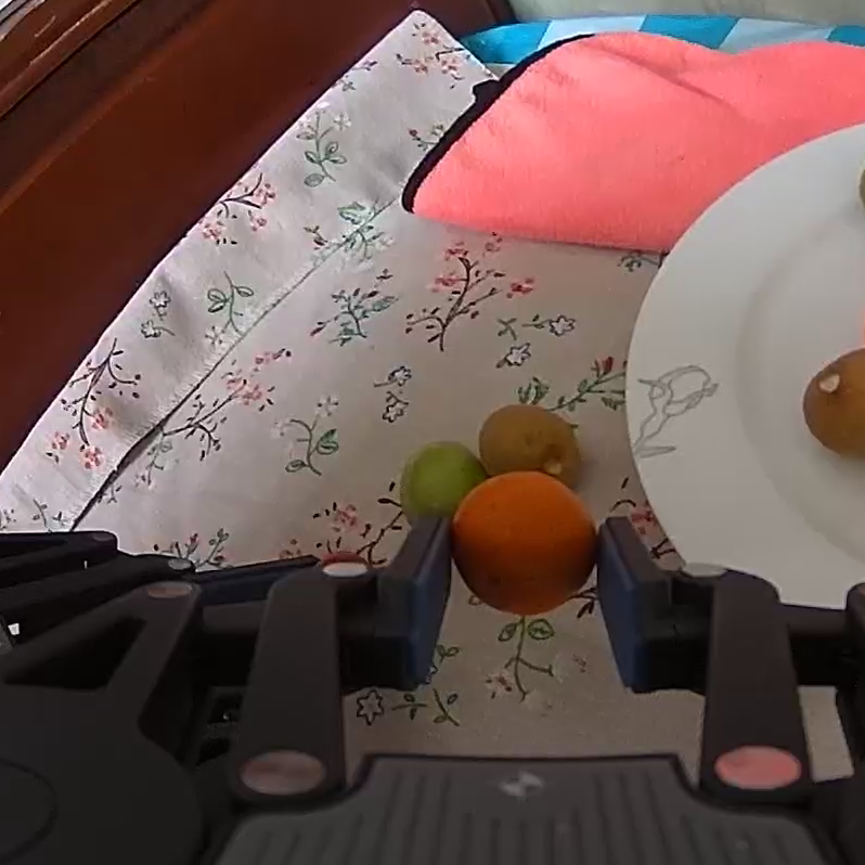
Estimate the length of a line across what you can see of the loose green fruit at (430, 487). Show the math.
Physical size ≈ 2.7 cm
Edges: (408, 515), (465, 446)
Apparent size = sqrt((465 - 408)^2 + (515 - 446)^2) = 89 px
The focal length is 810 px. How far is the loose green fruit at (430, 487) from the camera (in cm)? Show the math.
Depth = focal length * physical size / apparent size = 810 * 2.7 / 89 = 24.6 cm
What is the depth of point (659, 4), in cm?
44.0
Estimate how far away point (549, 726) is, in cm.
19.0
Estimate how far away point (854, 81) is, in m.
0.283
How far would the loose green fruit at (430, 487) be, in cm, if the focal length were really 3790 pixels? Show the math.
Depth = focal length * physical size / apparent size = 3790 * 2.7 / 89 = 115.0 cm
